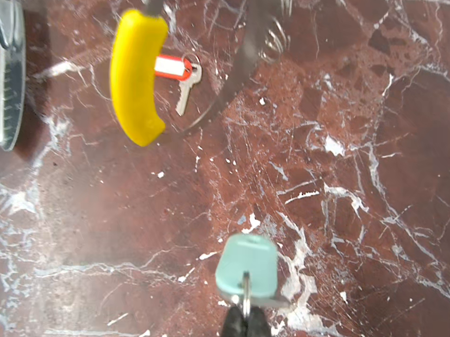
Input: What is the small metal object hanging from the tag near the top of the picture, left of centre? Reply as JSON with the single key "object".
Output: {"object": "key"}
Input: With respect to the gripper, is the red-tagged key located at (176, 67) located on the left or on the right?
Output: left
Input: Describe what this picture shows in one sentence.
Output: A reddish-brown marbled surface with white veins is seen from above, with a key on a red tag, a curved tool with a yellow handle, a pale green piece near the bottom and part of a dark object at the left edge.
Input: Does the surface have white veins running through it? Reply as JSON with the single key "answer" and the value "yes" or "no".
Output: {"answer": "yes"}
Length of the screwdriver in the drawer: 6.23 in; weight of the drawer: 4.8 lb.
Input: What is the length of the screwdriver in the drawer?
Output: The screwdriver in the drawer is 6.23 in long.
